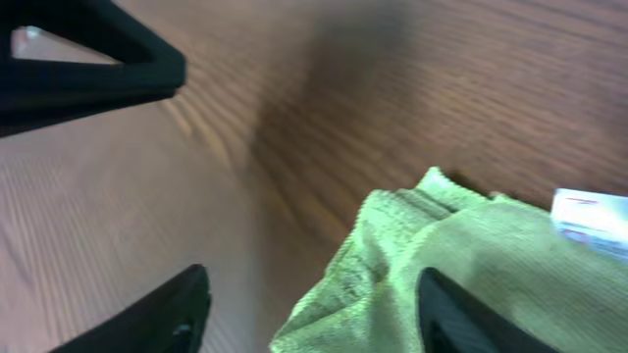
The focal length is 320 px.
The cloth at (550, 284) is located 8.4 centimeters from the end effector's fingertips.
